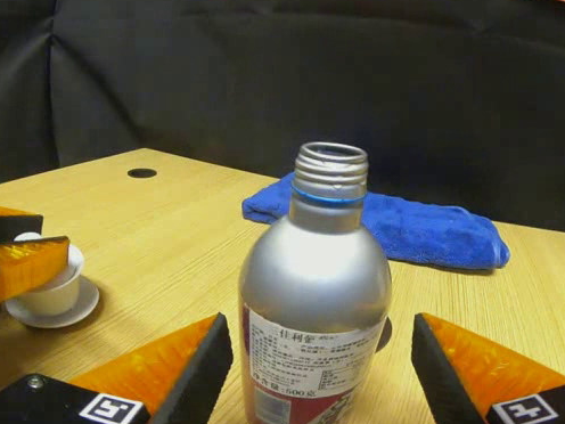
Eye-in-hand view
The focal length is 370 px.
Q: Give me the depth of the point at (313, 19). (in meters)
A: It's roughly 0.45 meters from the lens.
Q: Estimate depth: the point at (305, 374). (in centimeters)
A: I'd say 12 centimeters.
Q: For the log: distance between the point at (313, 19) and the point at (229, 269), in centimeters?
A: That's roughly 39 centimeters.
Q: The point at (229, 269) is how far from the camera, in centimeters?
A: Roughly 35 centimeters.
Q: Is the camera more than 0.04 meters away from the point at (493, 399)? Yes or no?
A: yes
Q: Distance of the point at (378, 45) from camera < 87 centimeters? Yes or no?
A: yes
